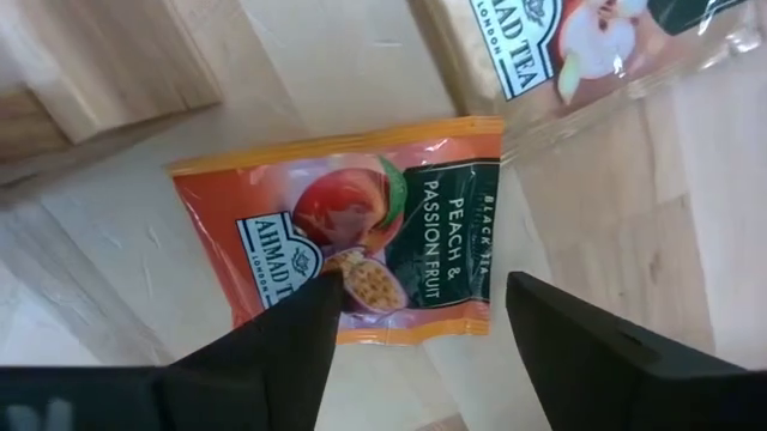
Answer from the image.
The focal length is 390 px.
Input: How far left or right of the fingertips is the orange peach sachet seen at <358, 244>?
Output: 1.6 centimeters to the left, roughly.
Input: need the TCP aimed at the apple sachet seen at <601, 35>, camera frame up or down?
Output: Camera frame says up.
Input: Determine, in the wrist camera frame, whether the TCP must shift up or down to point straight at the orange peach sachet seen at <358, 244>.
Output: Up from the camera's view.
Input: hmm, the apple sachet seen at <601, 35>... left of my hand or right?
Output: For the apple sachet seen at <601, 35>, it's right.
Input: Find the distance between the apple sachet seen at <601, 35> and the camera.
Output: I'd say 8.0 centimeters.
